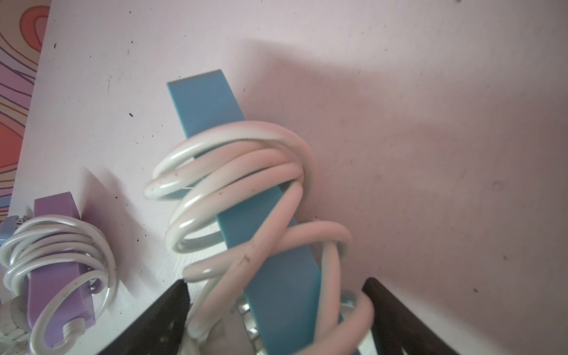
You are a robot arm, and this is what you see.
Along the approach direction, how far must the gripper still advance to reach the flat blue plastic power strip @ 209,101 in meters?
The flat blue plastic power strip @ 209,101 is 0.045 metres ahead.
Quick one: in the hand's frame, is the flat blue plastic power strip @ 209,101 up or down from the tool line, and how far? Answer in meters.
For the arm to point straight at the flat blue plastic power strip @ 209,101, its up/down shift in the gripper frame is 0.074 metres up.
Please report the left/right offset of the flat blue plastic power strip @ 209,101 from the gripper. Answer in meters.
Something like 0.035 metres left.
